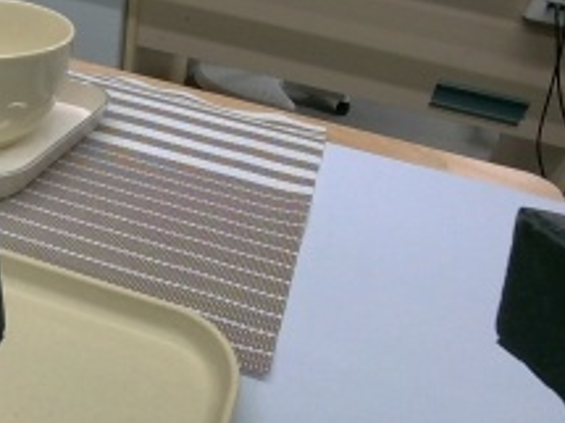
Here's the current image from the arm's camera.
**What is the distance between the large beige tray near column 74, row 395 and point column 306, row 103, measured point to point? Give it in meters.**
around 2.019m

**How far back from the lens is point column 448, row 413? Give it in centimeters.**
around 23.0cm

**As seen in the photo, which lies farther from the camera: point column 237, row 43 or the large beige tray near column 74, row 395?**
point column 237, row 43

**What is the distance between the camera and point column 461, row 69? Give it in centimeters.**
around 138.9cm

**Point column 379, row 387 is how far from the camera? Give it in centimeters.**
around 23.2cm

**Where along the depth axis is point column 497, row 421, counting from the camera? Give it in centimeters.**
around 23.3cm

